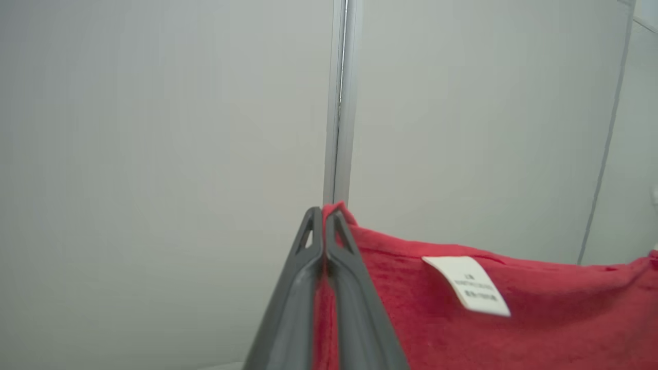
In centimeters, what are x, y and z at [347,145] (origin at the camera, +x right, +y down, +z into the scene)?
(4.4, -13.0, 65.7)

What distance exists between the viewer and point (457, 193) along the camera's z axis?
0.770m

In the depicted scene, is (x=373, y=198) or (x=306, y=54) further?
(x=373, y=198)

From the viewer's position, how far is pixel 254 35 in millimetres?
563

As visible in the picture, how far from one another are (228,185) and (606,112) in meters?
1.372

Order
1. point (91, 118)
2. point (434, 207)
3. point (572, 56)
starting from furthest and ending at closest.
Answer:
point (572, 56)
point (434, 207)
point (91, 118)

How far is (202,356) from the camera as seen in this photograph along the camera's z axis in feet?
2.062

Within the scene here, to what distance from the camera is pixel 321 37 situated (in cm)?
60.5

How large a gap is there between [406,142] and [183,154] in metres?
0.559

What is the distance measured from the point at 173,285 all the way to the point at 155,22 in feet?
1.908

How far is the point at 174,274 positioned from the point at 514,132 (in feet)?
3.471

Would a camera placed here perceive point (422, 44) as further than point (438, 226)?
No

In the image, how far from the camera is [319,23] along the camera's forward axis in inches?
23.58

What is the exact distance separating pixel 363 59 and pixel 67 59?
631 millimetres

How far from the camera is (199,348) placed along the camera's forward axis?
623mm

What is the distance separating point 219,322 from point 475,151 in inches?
34.18

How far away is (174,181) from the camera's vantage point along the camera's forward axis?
0.557 metres

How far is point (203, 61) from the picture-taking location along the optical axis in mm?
541

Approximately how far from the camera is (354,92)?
0.633 meters

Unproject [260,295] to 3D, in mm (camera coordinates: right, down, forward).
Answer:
(-183, 263, 653)

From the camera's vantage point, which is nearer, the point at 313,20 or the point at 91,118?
the point at 91,118

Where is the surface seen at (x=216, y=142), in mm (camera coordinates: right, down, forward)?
(-261, -121, 574)

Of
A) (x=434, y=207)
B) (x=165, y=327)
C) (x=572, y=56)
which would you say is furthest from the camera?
(x=572, y=56)
